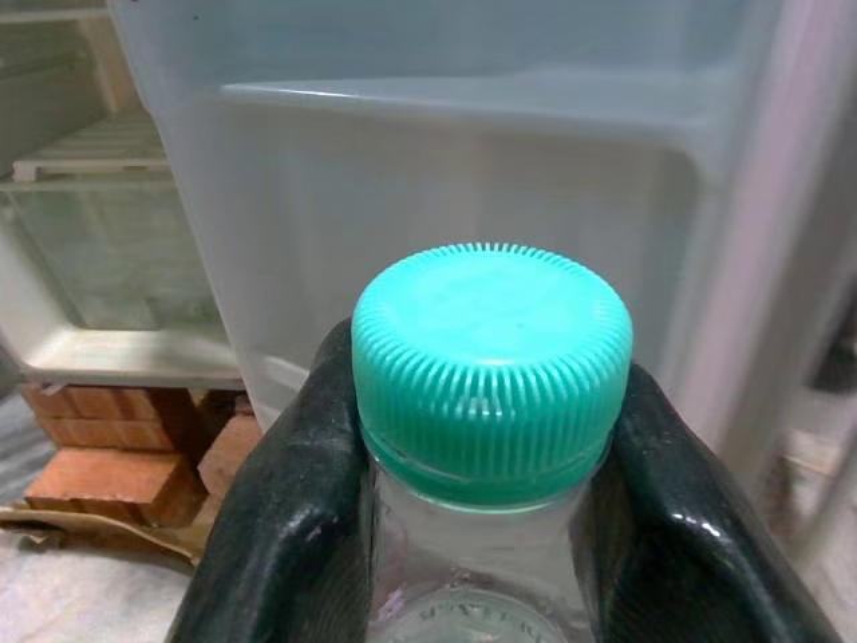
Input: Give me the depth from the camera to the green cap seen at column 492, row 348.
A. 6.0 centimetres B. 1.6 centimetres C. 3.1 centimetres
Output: A.
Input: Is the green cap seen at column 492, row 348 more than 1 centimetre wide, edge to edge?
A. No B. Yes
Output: B.
